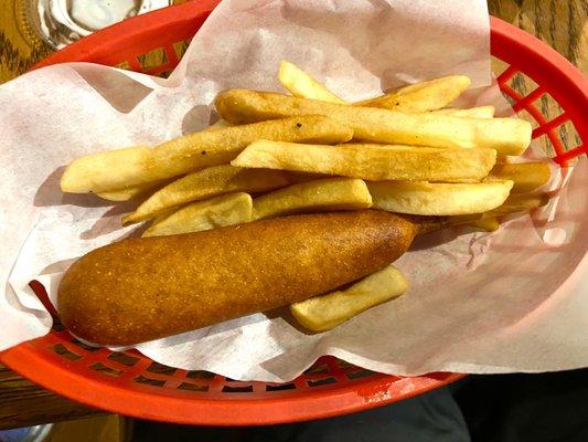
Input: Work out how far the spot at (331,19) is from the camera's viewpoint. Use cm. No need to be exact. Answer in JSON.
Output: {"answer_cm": 39}
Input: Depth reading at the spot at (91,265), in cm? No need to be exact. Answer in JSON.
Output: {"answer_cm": 35}
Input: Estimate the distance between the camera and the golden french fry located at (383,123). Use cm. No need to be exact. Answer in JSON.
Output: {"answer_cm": 36}
